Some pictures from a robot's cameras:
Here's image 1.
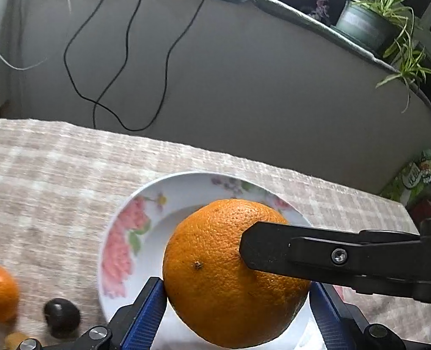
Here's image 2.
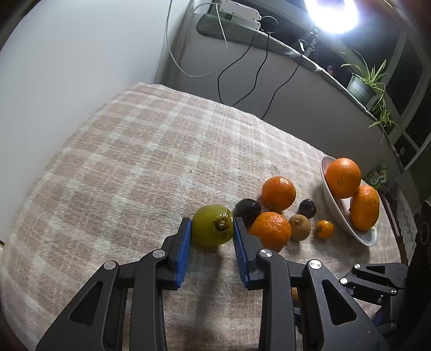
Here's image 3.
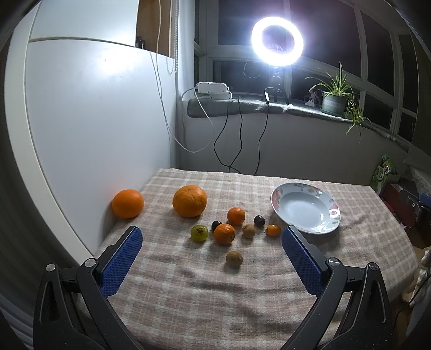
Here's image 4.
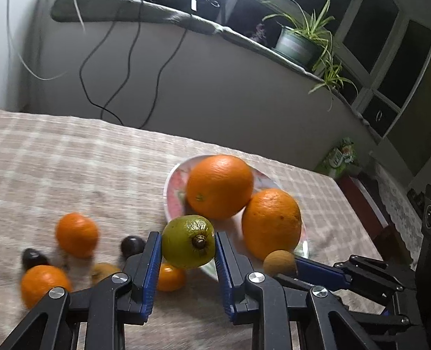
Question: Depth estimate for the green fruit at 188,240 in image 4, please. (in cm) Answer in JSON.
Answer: {"result_cm": 10.6}

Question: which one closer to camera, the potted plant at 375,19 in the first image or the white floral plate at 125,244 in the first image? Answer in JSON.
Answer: {"result": "white floral plate"}

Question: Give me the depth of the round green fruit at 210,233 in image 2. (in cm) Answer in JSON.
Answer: {"result_cm": 11.0}

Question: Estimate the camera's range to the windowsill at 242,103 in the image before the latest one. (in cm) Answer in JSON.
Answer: {"result_cm": 63.4}

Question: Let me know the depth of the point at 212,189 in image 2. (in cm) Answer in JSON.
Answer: {"result_cm": 16.2}

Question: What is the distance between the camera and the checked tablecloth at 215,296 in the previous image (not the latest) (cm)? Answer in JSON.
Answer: {"result_cm": 19.7}

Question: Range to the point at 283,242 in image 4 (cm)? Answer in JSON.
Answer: {"result_cm": 18.4}

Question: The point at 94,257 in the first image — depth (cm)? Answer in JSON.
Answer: {"result_cm": 16.6}

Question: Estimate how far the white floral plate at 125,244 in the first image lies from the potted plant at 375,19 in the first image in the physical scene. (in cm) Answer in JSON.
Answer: {"result_cm": 68.1}

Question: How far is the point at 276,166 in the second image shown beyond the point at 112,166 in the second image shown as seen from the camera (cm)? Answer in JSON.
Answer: {"result_cm": 8.4}

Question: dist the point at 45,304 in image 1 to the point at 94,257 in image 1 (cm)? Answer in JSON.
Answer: {"result_cm": 5.5}

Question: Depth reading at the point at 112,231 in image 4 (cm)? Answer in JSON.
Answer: {"result_cm": 17.2}

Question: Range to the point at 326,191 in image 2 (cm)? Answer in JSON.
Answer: {"result_cm": 18.5}

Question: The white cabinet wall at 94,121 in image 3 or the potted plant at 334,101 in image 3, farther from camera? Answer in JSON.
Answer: {"result": "potted plant"}

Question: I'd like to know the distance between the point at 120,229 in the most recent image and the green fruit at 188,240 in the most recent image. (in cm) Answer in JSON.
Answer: {"result_cm": 10.4}

